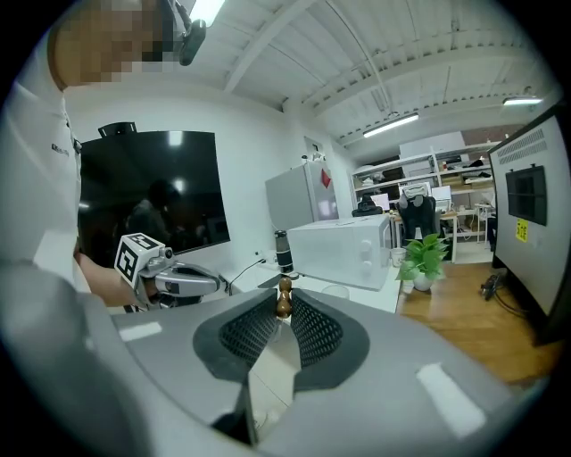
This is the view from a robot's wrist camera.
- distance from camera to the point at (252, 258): 125.8 centimetres
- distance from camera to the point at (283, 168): 163.2 centimetres
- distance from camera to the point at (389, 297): 36.9 centimetres
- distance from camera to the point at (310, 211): 109.3 centimetres
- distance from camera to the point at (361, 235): 44.2 centimetres
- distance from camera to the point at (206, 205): 69.3 centimetres
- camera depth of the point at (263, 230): 138.8 centimetres
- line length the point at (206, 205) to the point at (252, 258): 71.8 centimetres
